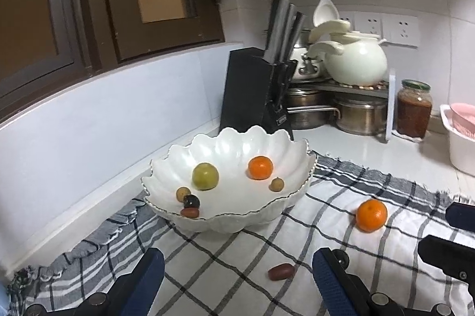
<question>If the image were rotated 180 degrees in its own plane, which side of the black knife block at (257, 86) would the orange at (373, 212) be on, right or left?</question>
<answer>Left.</answer>
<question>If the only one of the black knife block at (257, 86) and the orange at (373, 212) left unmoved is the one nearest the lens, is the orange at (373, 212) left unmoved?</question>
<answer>Yes.</answer>
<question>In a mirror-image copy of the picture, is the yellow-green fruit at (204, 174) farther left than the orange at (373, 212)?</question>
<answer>No.</answer>
